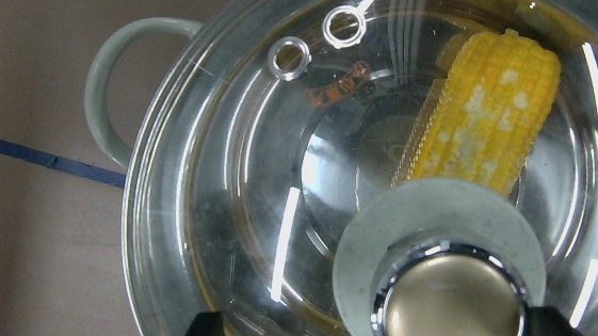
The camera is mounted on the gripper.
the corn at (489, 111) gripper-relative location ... Right by 5.8cm, up by 6.3cm, forward by 7.3cm
